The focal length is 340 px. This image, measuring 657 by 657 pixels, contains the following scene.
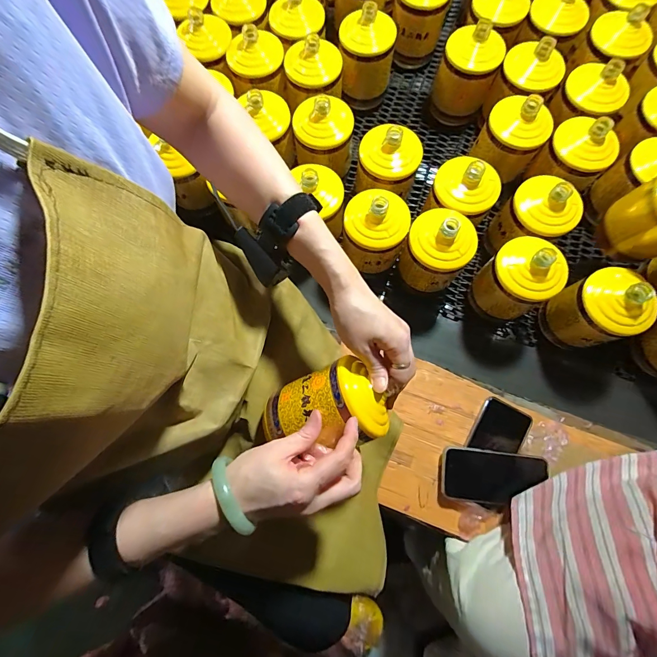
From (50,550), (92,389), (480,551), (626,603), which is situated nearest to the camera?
(92,389)

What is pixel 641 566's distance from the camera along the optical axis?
401 millimetres

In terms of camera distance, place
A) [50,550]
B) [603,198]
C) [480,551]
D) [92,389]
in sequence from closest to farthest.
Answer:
[92,389]
[50,550]
[480,551]
[603,198]

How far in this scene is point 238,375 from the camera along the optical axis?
38.6cm

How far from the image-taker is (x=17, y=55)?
135 mm

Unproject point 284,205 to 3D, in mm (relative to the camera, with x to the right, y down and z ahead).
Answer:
(-44, -122, 342)

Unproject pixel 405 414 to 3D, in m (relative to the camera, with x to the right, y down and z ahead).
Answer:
(0.129, 0.145, 0.577)

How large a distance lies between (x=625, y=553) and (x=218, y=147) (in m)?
0.65

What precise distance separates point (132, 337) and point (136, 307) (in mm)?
16

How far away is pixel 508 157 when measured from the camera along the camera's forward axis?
0.58m

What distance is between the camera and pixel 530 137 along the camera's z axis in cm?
55.3

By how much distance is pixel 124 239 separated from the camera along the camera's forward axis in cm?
18.1

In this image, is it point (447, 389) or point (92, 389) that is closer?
point (92, 389)

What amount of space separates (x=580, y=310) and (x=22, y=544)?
0.68 metres

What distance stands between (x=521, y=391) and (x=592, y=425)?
125mm

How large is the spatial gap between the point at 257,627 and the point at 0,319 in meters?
1.18

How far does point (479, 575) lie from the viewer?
1.496 feet

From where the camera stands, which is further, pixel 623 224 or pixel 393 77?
pixel 393 77

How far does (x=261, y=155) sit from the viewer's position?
0.34m

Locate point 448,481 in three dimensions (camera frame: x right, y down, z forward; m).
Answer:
(0.186, 0.238, 0.533)

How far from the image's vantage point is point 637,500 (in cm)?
44.6

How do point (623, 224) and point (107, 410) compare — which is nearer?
point (107, 410)

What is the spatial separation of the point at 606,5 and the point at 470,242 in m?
0.59
